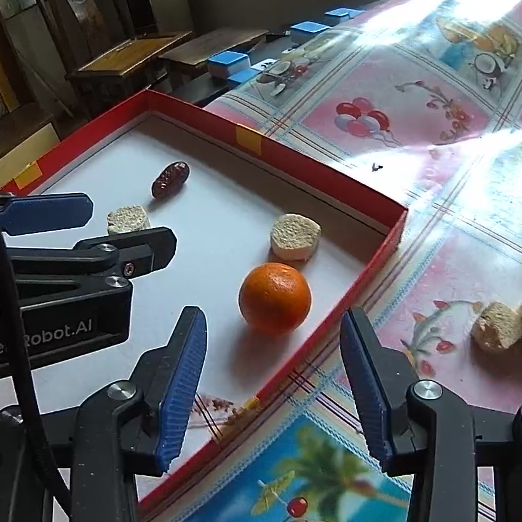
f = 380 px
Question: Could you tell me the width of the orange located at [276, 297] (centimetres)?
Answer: 3.2 cm

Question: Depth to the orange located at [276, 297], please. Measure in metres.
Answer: The camera is 0.166 m from the orange located at [276, 297].

